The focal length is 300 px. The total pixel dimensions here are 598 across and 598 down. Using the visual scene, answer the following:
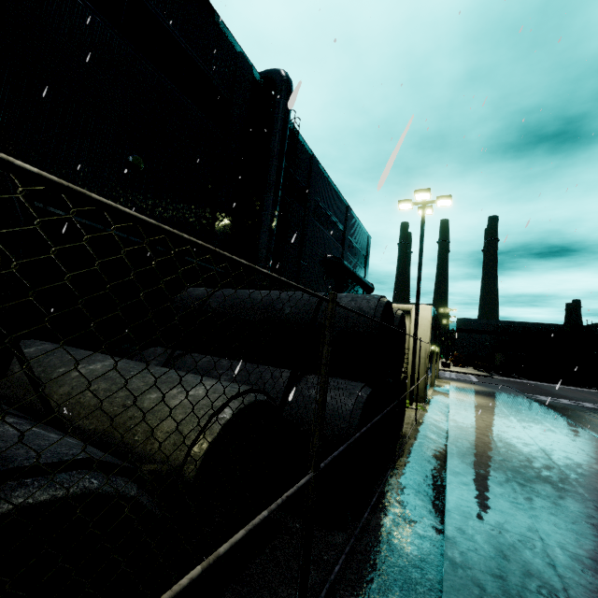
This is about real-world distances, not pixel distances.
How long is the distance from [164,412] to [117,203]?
8.27 metres

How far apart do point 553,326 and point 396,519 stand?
2978 inches

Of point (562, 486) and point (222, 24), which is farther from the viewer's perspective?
point (222, 24)

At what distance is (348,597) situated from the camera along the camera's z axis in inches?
124

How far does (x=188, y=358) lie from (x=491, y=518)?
20.8 ft

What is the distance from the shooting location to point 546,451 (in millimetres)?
8734

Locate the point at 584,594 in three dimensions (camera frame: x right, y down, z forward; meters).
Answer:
(3.23, 3.34, 3.38)

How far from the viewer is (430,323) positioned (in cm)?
1553

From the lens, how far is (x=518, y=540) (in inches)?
168

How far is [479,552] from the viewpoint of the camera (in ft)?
12.8

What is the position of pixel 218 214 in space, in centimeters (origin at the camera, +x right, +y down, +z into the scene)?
(-341, -357, 1263)

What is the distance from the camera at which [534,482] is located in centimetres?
639

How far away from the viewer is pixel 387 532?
434cm

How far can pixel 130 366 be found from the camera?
4328 millimetres

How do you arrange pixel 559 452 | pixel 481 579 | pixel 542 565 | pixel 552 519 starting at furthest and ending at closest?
1. pixel 559 452
2. pixel 552 519
3. pixel 542 565
4. pixel 481 579

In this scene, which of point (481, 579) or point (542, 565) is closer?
point (481, 579)

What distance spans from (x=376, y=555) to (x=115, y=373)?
419 centimetres

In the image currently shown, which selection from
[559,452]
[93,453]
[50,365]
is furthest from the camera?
[559,452]

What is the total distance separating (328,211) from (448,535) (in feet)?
73.0

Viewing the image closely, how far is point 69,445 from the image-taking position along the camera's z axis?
1.69 m

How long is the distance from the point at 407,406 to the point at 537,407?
379 inches

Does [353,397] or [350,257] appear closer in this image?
[353,397]

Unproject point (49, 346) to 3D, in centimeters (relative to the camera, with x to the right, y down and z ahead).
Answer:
(-461, 87, 552)
